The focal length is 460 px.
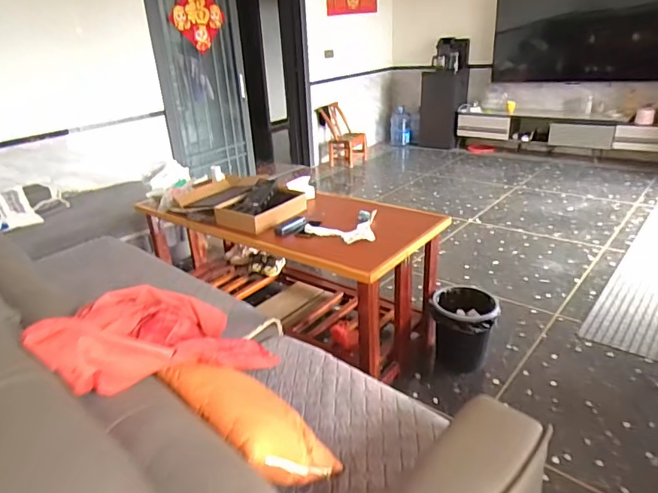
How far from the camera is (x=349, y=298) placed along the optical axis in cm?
220.0

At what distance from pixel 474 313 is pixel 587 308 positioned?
0.680 meters

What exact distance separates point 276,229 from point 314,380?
26.33 inches

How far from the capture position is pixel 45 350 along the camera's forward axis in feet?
2.465

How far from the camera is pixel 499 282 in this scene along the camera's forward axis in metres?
2.455

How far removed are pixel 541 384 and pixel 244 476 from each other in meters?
1.434

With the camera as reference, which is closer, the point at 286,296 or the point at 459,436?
the point at 459,436

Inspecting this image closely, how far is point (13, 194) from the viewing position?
2.331m

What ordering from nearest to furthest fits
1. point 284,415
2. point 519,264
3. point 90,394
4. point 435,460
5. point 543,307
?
point 90,394
point 435,460
point 284,415
point 543,307
point 519,264

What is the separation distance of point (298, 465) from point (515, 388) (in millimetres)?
1169

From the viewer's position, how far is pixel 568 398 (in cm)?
176.0

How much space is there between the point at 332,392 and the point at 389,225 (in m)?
0.752

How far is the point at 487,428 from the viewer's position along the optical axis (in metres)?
0.966

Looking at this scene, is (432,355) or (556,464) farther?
(432,355)

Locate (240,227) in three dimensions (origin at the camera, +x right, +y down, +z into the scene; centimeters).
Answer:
(-35.9, -7.7, 182.0)

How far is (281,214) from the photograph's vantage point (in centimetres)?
182.5

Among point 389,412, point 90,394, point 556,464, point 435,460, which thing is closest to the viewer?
point 90,394

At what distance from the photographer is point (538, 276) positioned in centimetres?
248.0

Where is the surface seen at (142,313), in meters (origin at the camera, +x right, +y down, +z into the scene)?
(-0.458, 0.165, 1.091)

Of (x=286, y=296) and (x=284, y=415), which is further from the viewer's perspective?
(x=286, y=296)

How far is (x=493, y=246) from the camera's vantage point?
2.755 m

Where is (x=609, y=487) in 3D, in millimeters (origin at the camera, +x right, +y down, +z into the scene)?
(839, 726, 1463)

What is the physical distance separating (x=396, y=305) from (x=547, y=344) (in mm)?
735
